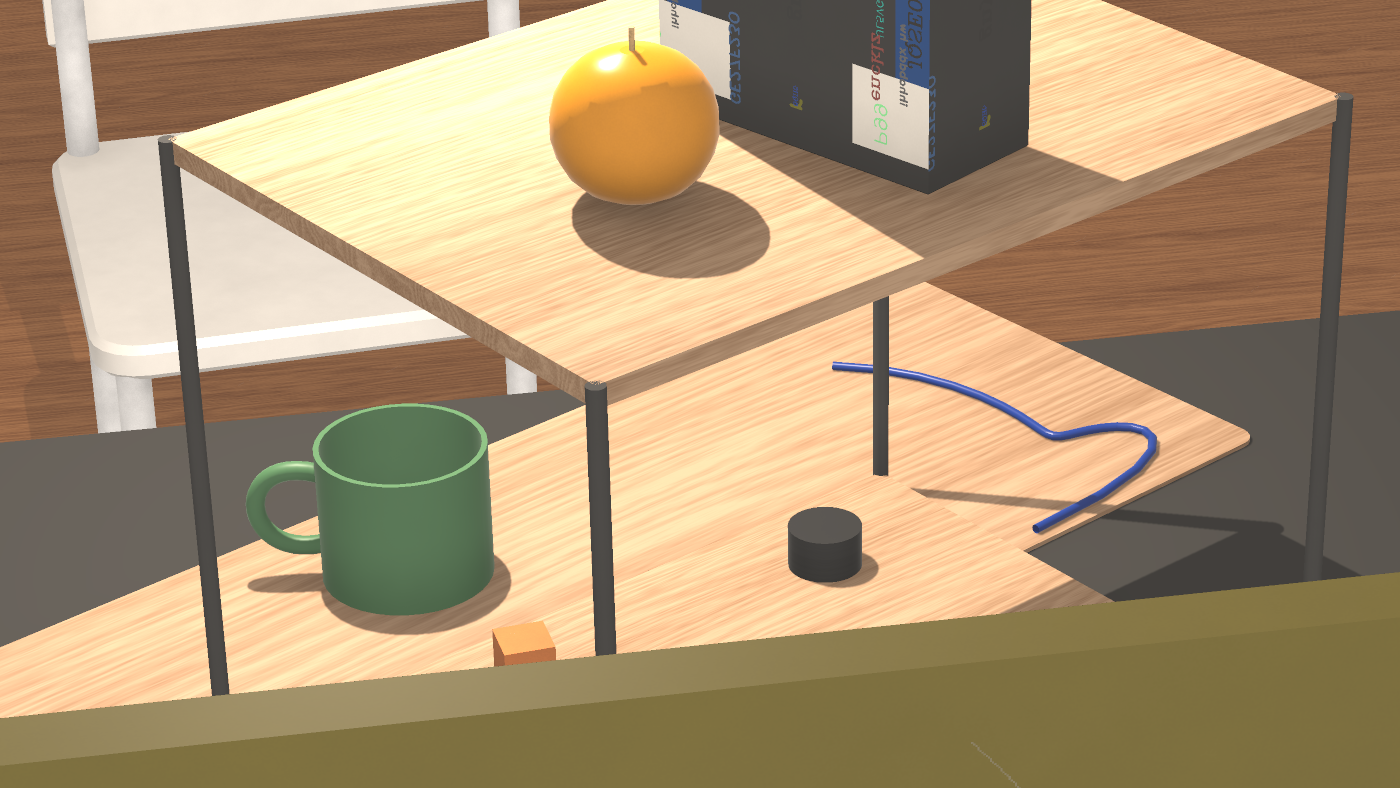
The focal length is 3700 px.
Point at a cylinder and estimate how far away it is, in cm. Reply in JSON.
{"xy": [825, 544], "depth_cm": 188.4}
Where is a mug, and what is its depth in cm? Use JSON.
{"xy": [393, 524], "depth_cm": 187.1}
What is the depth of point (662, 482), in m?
2.013
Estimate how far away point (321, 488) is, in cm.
188.8
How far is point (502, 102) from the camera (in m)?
1.648
